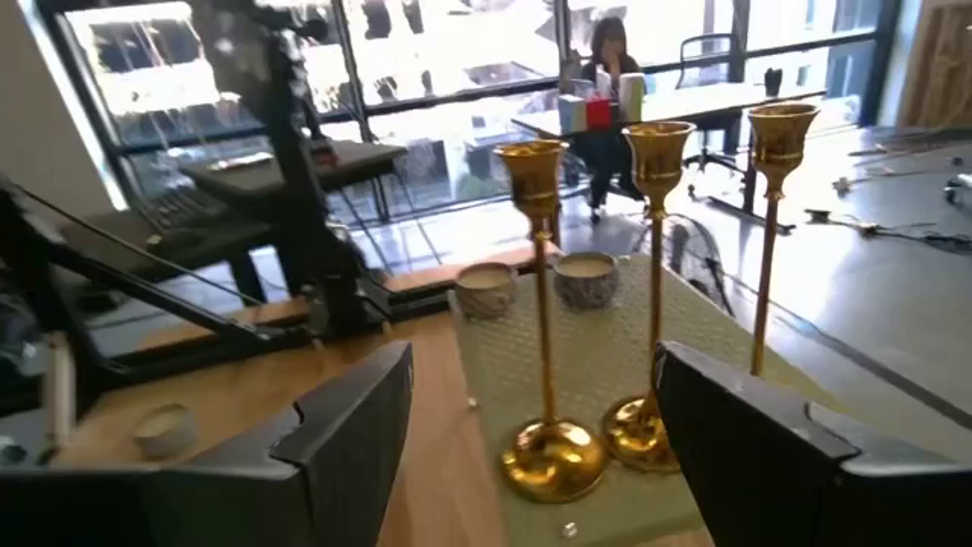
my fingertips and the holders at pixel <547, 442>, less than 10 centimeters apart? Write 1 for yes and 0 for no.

0

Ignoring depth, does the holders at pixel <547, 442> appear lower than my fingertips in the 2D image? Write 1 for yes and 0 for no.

1

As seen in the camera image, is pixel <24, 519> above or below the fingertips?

below

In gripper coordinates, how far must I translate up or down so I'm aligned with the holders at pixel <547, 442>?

down 14.1 centimeters

